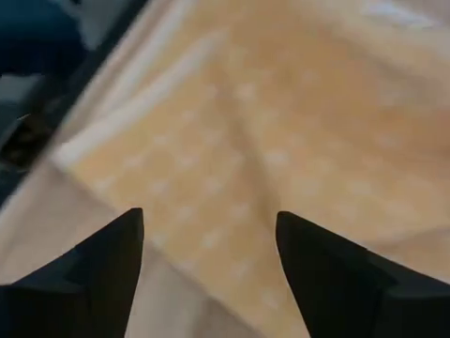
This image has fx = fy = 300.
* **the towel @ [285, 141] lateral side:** right
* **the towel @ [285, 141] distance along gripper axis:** 7 in
